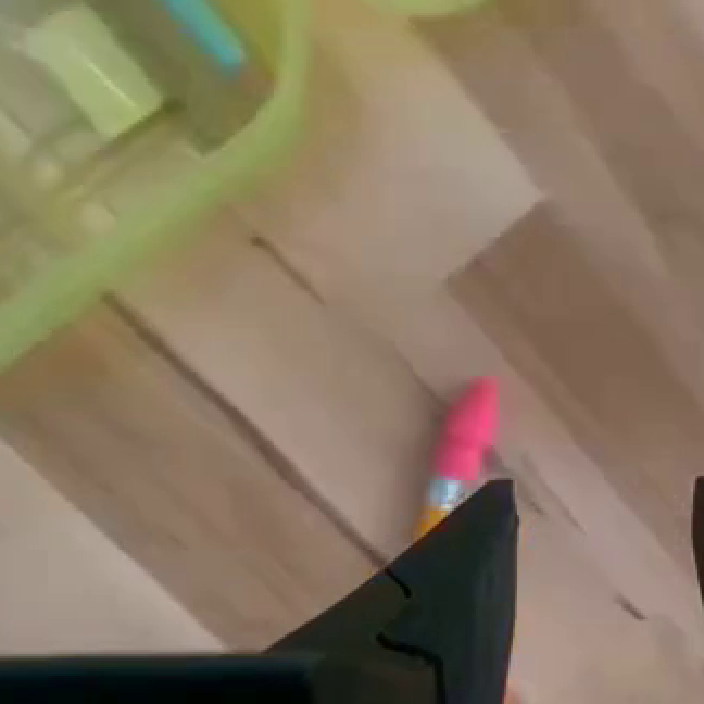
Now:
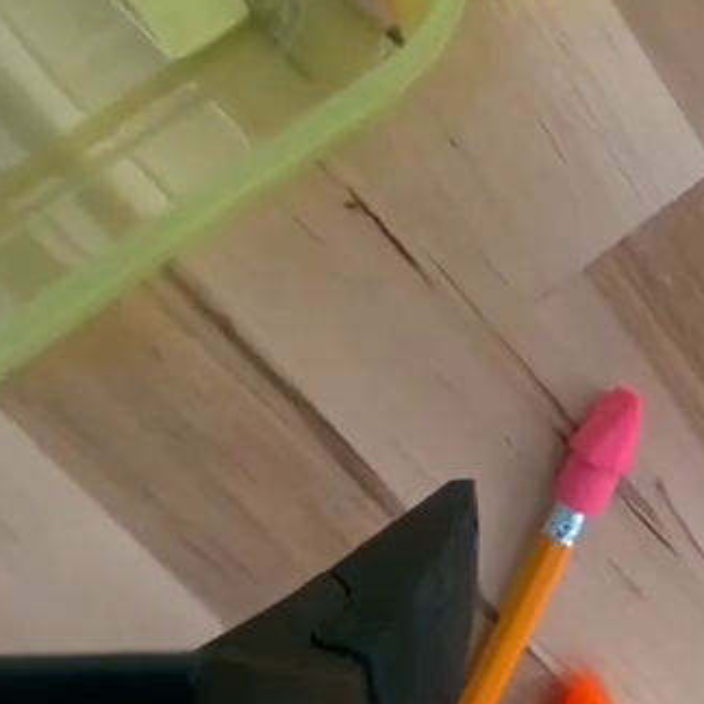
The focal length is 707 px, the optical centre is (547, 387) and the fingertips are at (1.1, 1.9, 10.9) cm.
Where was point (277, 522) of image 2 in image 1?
[213, 508]
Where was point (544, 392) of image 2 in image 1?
[422, 386]
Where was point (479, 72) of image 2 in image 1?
[346, 134]
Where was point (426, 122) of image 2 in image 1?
[309, 175]
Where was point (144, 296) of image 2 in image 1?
[91, 320]
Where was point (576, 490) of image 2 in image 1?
[450, 463]
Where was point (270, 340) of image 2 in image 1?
[196, 354]
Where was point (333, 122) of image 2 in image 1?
[222, 169]
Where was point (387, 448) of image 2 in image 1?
[297, 440]
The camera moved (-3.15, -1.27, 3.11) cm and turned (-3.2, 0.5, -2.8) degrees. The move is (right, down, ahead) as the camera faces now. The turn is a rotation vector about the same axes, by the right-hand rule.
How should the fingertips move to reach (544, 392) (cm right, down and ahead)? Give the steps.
Match in image 1: (422, 386)
Lens distortion: small
Corrected for the turn = (422, 386) rotated by (3.2, -0.5, 2.8) degrees = (417, 340)
Disparity in x = 417 - 544 = -127 px
Pixels from centre = 417 - 547 = -130 px
Depth = (focal length * move right - pixels from centre * move ahead) / disparity = (707 * (-3.15) - (-130) * 3.11) / (-127) = (-2227.05 - (-404.3)) / (-127) = -1822.75 / (-127) = 14.4 cm
Right of the camera = (x - centre x) * depth / focal length = (544 - 547) * 14.4 / 707 = -0.1 cm
Down from the camera = (y - centre y) * depth / focal length = (392 - 387) * 14.4 / 707 = 0.1 cm
From the fingertips = (right, down, depth) - fingertips = (-0.1, 0.1, 14.4) - (1.1, 1.9, 10.9) = (-1.2, -1.8, 3.5) cm
Between the fingers? no
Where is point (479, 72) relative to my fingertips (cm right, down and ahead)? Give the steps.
Match in image 1: (346, 134)
Lens distortion: small
Corrected for the turn = (346, 134) rotated by (3.2, -0.5, 2.8) degrees = (349, 78)
Disparity in x = 349 - 479 = -130 px
Pixels from centre = 349 - 547 = -198 px
Depth = (focal length * move right - pixels from centre * move ahead) / disparity = (707 * (-3.15) - (-198) * 3.11) / (-130) = (-2227.05 - (-615.78)) / (-130) = -1611.27 / (-130) = 12.4 cm
Right of the camera = (x - centre x) * depth / focal length = (479 - 547) * 12.4 / 707 = -1.2 cm
Down from the camera = (y - centre y) * depth / focal length = (72 - 387) * 12.4 / 707 = -5.5 cm
From the fingertips = (right, down, depth) - fingertips = (-1.2, -5.5, 12.4) - (1.1, 1.9, 10.9) = (-2.3, -7.4, 1.5) cm
Between the fingers? no
